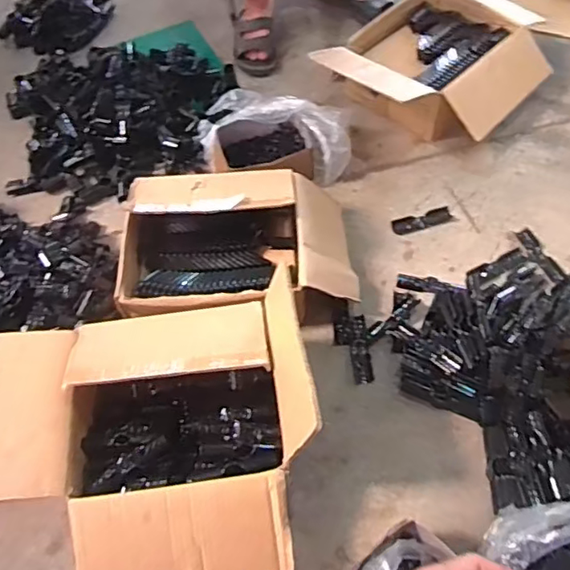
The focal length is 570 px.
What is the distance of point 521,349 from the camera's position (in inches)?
38.07

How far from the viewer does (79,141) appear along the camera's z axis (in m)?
1.27

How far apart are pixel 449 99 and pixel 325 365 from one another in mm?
634

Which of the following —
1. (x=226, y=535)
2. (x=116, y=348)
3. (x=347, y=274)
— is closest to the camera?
(x=226, y=535)

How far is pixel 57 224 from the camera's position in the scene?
116.2 cm

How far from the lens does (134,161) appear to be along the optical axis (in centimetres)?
126.0

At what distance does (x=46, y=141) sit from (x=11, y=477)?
799 millimetres

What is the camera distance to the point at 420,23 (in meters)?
1.41

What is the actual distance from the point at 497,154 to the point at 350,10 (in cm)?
62.8

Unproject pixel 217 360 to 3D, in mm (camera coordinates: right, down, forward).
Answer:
(-103, 116, 865)

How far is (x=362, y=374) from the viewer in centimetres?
101.2

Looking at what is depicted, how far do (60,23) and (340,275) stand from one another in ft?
3.74

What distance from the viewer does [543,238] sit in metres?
1.15

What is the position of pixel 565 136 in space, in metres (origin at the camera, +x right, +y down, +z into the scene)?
(0.638, -0.337, 1.323)

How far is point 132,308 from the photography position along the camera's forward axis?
0.97 meters

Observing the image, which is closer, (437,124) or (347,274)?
(347,274)

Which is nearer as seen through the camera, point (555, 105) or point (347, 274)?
point (347, 274)

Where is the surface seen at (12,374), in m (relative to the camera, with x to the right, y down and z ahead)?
(-0.403, 0.132, 0.831)

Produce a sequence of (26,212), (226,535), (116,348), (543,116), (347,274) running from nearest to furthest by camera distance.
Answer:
(226,535)
(116,348)
(347,274)
(26,212)
(543,116)

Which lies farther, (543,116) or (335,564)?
(543,116)

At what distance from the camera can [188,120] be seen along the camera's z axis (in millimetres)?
1325

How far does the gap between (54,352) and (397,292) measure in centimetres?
62.0

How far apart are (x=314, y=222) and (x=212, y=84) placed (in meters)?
0.54
